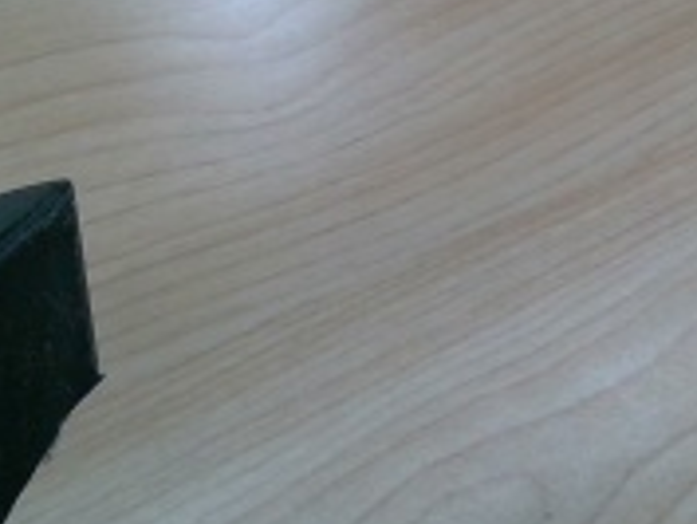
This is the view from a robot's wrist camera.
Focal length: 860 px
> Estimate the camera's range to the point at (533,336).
14.9 cm
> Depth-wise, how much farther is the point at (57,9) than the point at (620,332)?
5.7 cm
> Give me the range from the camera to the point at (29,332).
8.3 cm
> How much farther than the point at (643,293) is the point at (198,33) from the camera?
4.6 cm
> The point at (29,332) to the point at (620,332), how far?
10.1 cm
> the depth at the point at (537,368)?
14.5 cm
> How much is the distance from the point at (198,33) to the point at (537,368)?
11.1 cm
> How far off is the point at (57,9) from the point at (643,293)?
14.9 cm
